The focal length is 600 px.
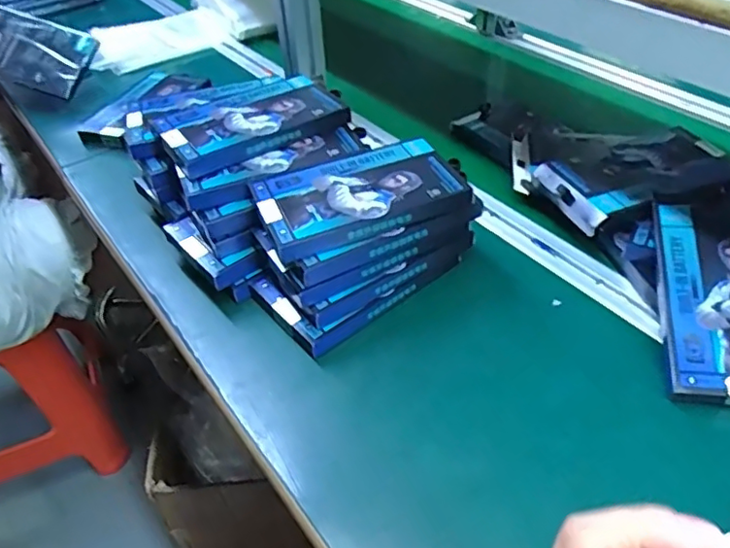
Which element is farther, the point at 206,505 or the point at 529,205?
the point at 206,505

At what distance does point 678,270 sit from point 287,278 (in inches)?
11.85

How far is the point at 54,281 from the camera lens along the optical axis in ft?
2.787

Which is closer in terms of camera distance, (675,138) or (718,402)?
(718,402)

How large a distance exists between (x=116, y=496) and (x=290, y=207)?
920 millimetres

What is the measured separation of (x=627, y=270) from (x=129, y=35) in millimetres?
903

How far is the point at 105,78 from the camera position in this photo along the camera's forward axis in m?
0.885

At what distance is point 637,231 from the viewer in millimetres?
504

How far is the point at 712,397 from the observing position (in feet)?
1.348

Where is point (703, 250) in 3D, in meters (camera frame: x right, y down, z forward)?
(0.260, -0.018, 0.461)

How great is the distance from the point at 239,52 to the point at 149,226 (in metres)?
0.459

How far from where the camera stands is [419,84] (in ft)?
4.446

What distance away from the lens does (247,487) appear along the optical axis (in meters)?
0.805

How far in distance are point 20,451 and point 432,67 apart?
1115 millimetres

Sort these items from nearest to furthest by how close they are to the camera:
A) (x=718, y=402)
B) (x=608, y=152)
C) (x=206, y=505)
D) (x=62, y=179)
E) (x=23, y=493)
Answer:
(x=718, y=402), (x=608, y=152), (x=62, y=179), (x=206, y=505), (x=23, y=493)

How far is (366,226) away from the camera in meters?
0.460

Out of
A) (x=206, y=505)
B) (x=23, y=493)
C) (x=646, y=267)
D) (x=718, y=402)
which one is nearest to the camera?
(x=718, y=402)

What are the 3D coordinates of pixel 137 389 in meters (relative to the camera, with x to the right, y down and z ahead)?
(-0.483, 0.244, 1.270)

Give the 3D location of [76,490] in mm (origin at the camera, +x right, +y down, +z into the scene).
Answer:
(-556, 416, 1152)

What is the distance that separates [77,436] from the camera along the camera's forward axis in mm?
1120

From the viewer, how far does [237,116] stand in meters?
0.548

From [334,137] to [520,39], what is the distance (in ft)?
1.613

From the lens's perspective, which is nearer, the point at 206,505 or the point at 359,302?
the point at 359,302
